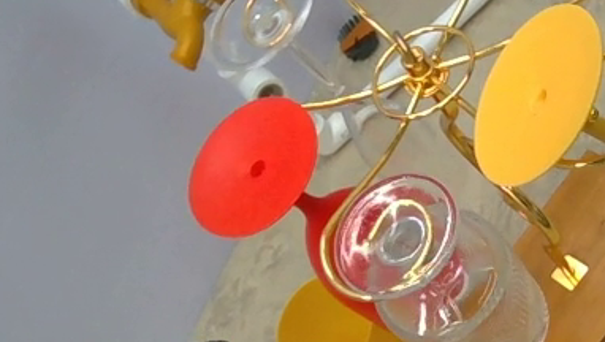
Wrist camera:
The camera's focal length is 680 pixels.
Operator: What distance separates the surface at (314, 49) from the camera?
1) 886mm
2) 574mm
Robot: 1
Operator: does the surface at (422, 136) sit closer to the lens than the surface at (328, 21) does
1) Yes
2) No
Robot: 1
Operator: Depth-wise, how much farther is the surface at (62, 300) than the surface at (243, 125)?
1) 357mm
2) 167mm
Robot: 1
Operator: what depth is the surface at (266, 326) at
1) 752mm
2) 378mm
Robot: 1
Operator: How far from the camera would you say the surface at (339, 24) is?
1) 1413mm
2) 906mm
Robot: 2
Operator: What's the 3D distance the surface at (62, 300) to the surface at (266, 326)?
1) 111mm
2) 198mm
3) 62mm
Robot: 2
Operator: How far is the surface at (422, 136) from the surface at (314, 49)?
1) 406mm
2) 212mm
Robot: 2
